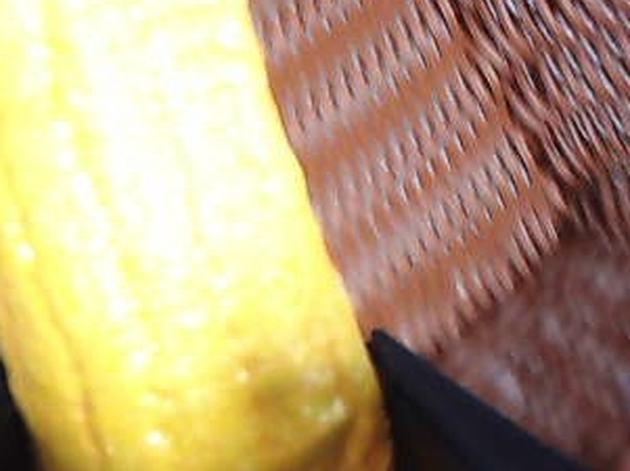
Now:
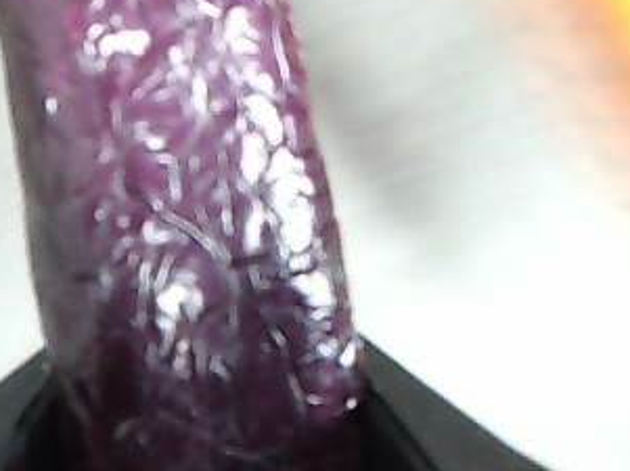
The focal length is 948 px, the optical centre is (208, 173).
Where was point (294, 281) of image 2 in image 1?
moved
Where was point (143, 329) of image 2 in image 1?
moved
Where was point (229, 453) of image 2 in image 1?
moved
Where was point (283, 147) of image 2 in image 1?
moved
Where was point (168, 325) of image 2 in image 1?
moved
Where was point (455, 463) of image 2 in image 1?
on the gripper
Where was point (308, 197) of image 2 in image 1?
moved
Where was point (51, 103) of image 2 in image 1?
moved
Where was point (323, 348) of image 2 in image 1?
moved
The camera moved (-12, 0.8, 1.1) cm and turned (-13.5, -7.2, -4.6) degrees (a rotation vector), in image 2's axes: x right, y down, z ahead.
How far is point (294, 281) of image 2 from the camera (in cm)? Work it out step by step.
Match in image 1: it moved, so can't triangulate
Depth by eye ≈ 9.1 cm
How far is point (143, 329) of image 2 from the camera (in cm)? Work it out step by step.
Match in image 1: it moved, so can't triangulate
Depth by eye ≈ 8.8 cm
